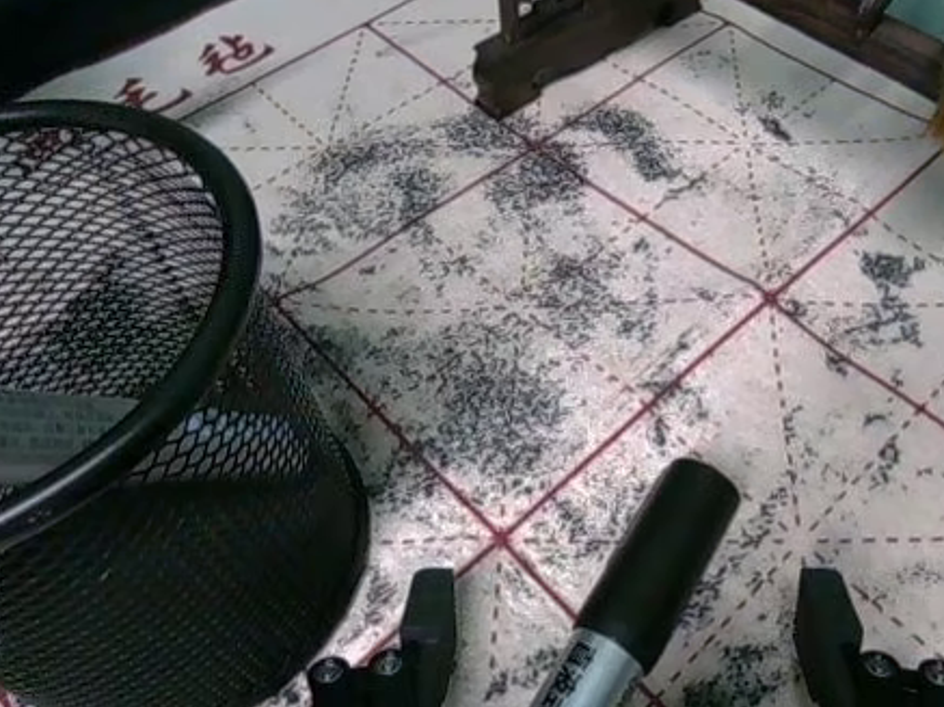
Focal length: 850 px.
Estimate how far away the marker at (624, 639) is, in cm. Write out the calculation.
Real size ≈ 1.8 cm
Edges: (580, 615), (658, 658)
Size in pixels = √((658 - 580)² + (658 - 615)²) = 89 px
Distance = focal length · real size / size in pixels = 850 · 1.8 / 89 = 17.2 cm
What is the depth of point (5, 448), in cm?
12.7
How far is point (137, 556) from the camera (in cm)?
12.8
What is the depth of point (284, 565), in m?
0.164
